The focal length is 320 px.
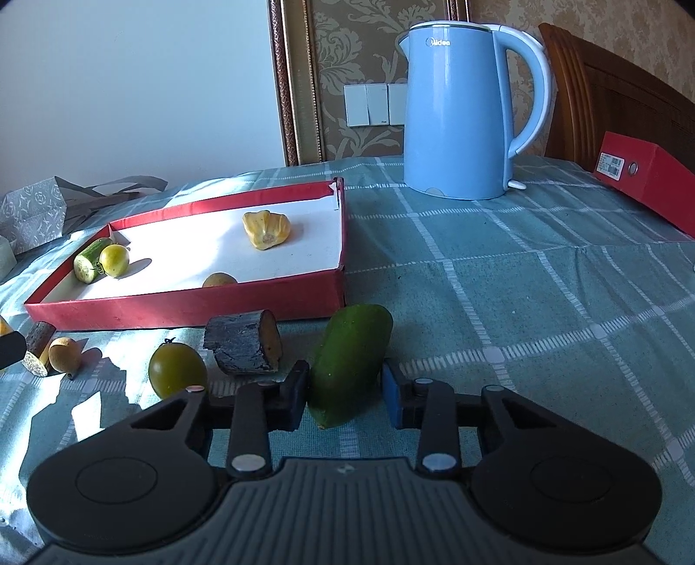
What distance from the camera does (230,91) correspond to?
57.3cm

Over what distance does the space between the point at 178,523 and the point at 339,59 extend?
27.19 inches

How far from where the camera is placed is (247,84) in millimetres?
567

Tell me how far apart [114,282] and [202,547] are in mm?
329

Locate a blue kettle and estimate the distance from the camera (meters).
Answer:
(461,113), 0.329 meters

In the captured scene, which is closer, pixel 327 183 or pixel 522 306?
pixel 522 306

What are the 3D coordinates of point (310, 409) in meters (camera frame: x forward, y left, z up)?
(0.127, 0.014, -0.049)

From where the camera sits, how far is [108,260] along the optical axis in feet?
0.865

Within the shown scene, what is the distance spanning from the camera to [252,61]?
538 mm

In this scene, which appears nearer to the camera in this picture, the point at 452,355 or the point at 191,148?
the point at 452,355

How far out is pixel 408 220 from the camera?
1.097ft

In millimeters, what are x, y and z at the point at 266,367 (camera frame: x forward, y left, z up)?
(165, 41, -41)

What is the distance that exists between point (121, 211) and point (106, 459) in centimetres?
60.8

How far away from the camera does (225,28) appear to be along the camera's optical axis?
48.9cm

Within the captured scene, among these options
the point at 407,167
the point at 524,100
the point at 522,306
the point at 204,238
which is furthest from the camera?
the point at 524,100

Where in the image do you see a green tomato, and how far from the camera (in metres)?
(176, 369), 0.148 metres

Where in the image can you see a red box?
(642,182)

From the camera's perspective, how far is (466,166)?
1.176 feet

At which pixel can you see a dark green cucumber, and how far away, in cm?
(349, 361), 12.9 cm

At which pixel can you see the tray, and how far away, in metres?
(195, 301), 0.195 metres

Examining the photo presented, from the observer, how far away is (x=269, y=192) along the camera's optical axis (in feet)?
1.145

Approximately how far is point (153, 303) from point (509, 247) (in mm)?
299
